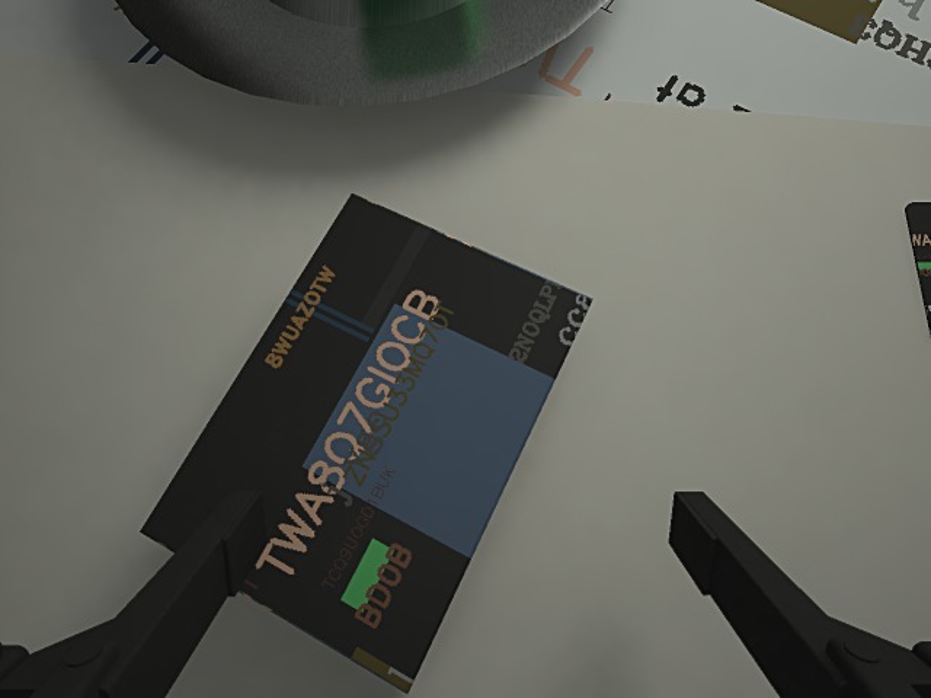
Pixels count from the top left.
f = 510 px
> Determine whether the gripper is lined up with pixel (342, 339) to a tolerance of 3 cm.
nope
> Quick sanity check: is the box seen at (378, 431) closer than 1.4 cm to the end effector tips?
nope
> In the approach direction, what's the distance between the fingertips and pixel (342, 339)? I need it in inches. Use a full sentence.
Projected onto the approach axis, the distance from the fingertips to pixel (342, 339) comes to 1.2 in.
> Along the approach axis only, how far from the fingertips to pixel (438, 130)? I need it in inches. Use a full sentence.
In the gripper's forward direction, the gap from the tips to pixel (438, 130) measures 3.6 in.
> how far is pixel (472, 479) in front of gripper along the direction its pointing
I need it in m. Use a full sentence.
Only counting the approach direction, pixel (472, 479) is forward of the fingertip plane by 0.008 m.
